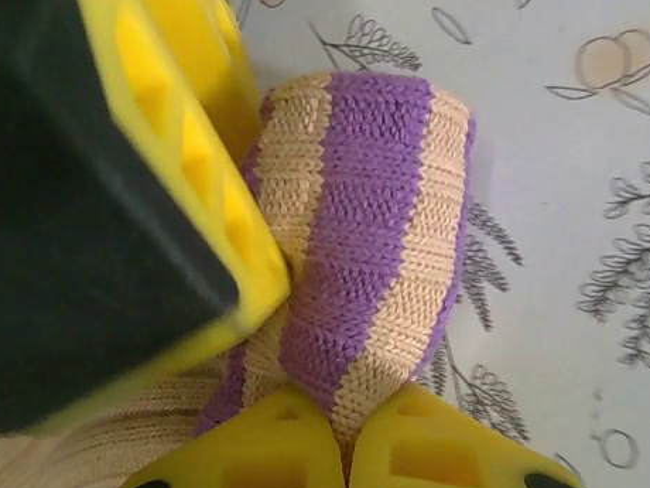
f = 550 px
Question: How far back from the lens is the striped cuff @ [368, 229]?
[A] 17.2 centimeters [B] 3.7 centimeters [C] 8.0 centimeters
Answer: [C]

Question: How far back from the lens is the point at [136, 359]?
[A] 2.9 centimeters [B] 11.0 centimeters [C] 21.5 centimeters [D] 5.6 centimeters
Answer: [D]

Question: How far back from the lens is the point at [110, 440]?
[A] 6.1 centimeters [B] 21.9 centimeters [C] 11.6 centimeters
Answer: [C]

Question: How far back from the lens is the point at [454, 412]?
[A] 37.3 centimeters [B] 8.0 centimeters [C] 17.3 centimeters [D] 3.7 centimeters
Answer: [B]

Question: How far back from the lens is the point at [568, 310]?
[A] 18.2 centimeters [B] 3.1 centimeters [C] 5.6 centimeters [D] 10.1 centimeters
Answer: [D]

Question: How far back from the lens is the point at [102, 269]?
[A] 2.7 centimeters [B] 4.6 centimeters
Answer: [B]

